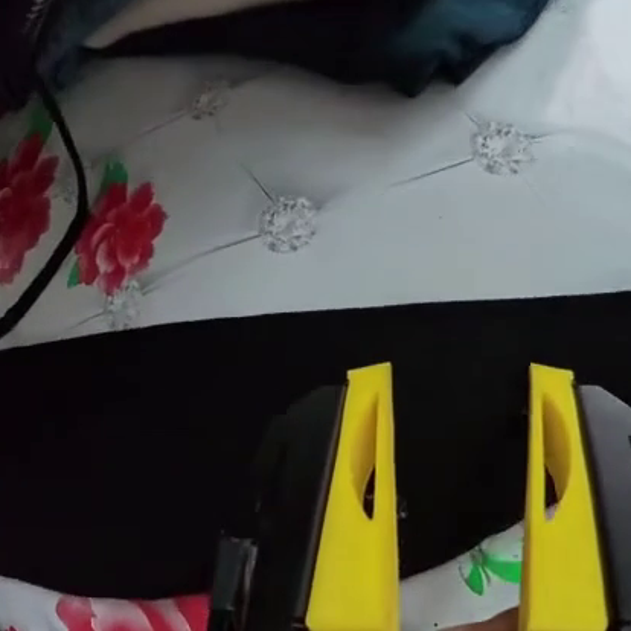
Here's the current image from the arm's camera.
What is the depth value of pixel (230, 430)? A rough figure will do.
Approx. 0.18 m.

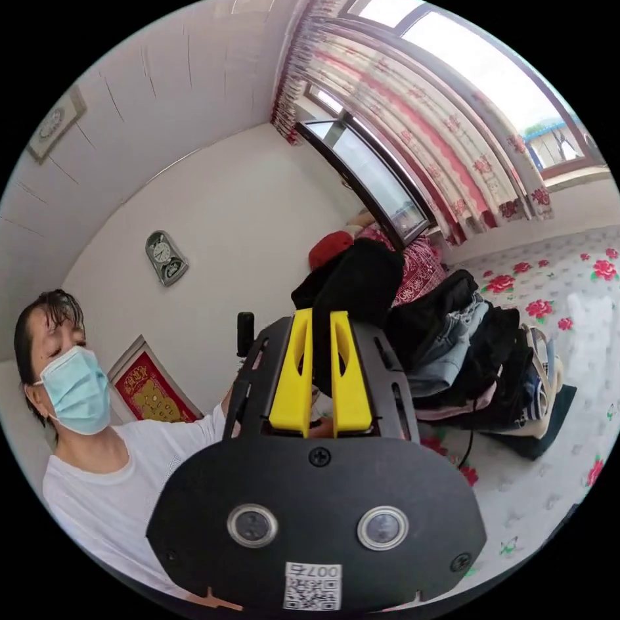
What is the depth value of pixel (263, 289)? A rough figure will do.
Approx. 1.72 m.

